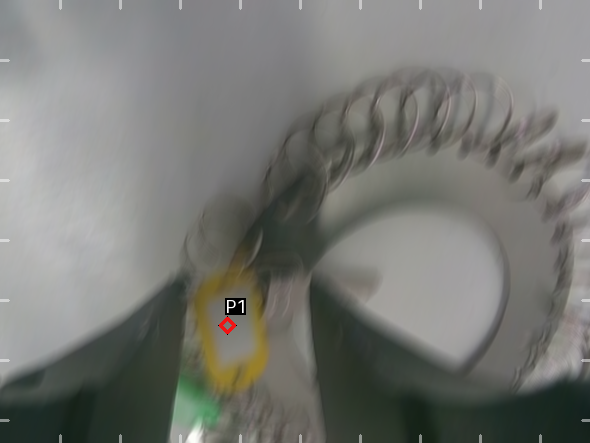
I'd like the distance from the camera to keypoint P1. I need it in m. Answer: 0.152
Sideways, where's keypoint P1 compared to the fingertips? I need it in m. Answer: left: 0.006
